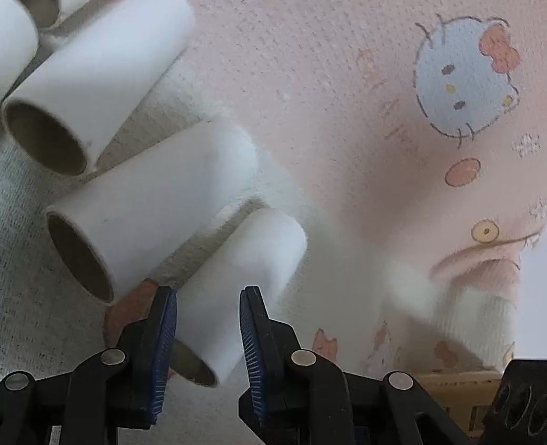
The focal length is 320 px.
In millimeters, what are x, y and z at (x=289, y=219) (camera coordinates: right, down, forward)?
(10, -2, 191)

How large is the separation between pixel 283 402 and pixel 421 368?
1.972 feet

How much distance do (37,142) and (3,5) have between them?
57 millimetres

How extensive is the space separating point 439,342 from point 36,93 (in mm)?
675

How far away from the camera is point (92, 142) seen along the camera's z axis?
9.2 cm

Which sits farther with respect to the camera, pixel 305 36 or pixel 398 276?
pixel 398 276

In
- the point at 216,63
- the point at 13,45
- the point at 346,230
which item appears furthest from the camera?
the point at 346,230

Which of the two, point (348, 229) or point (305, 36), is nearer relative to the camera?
point (305, 36)

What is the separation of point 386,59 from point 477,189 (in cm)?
31.9

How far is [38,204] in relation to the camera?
10.4cm

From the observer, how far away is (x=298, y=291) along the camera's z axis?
0.261 meters

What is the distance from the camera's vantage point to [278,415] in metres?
0.070

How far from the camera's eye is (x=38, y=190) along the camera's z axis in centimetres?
10.4

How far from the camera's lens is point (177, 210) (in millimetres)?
120

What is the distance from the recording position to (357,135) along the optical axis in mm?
316

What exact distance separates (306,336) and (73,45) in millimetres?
259

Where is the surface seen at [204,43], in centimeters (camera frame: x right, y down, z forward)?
(-4.2, -12.0, 19.0)

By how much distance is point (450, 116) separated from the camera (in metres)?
0.331

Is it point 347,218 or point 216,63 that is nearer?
point 216,63

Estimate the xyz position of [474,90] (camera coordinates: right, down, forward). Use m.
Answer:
(0.238, -0.143, 0.297)

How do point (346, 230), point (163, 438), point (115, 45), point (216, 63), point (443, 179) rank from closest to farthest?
point (115, 45), point (163, 438), point (216, 63), point (346, 230), point (443, 179)

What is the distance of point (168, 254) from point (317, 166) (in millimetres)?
206

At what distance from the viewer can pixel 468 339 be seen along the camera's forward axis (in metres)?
0.508
